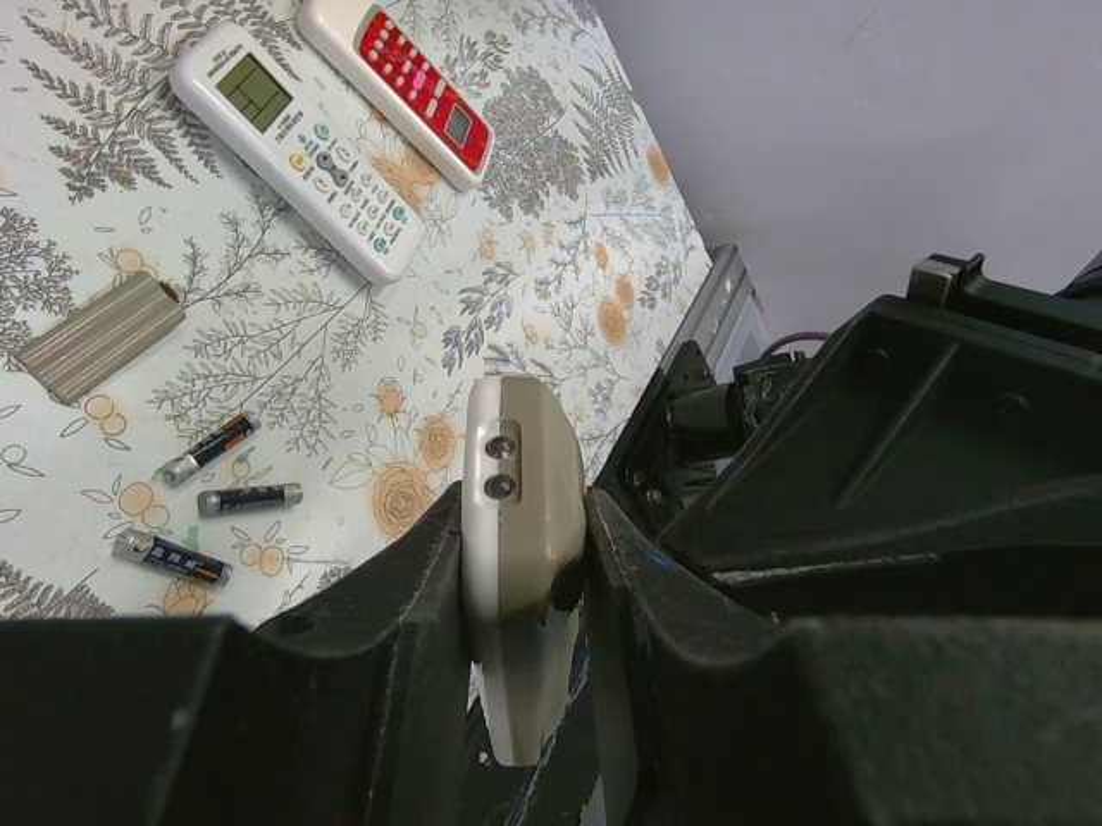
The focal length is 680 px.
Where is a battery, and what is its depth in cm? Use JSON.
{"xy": [135, 546], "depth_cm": 24.2}
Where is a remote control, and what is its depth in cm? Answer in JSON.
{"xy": [228, 78], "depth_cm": 29.0}
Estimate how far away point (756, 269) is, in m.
0.770
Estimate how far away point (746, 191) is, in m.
0.717
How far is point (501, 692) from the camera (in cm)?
12.9
